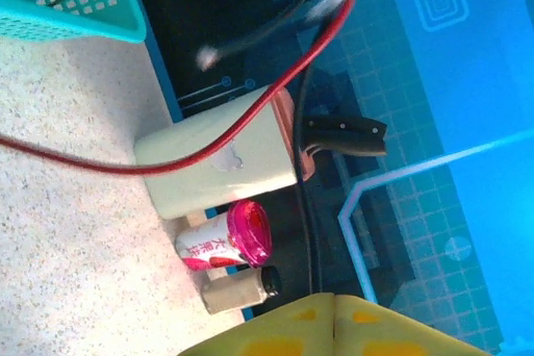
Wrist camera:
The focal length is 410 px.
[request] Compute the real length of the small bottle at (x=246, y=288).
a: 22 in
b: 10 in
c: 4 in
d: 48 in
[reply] c
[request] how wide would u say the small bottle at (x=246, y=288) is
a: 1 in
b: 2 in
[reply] b
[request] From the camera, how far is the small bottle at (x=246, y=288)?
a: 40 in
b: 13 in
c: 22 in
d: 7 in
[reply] c
